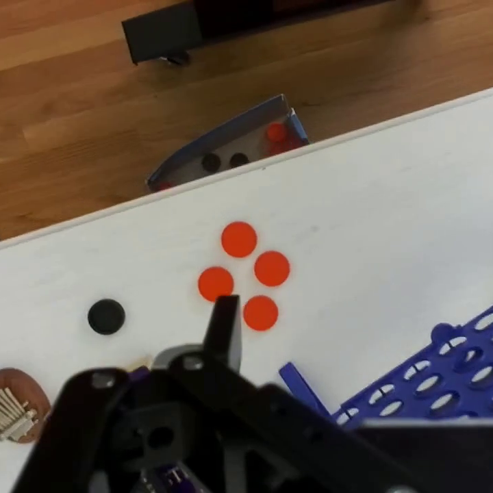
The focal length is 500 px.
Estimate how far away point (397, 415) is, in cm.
35.4
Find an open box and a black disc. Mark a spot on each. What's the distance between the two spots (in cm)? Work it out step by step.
Open box: at (220, 137), depth: about 83.4 cm
Black disc: at (106, 315), depth: about 45.4 cm
Difference in the image plane: about 25.3 cm
Depth difference = 83.4 - 45.4 = 38.0 cm
Distance = sqrt(difference in the image plane^2 + depth difference^2) = sqrt(25.3^2 + 38.0^2) = 45.7 cm
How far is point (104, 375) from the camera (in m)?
0.11
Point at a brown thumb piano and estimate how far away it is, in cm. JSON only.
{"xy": [10, 405], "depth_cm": 44.7}
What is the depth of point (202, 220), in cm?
44.5
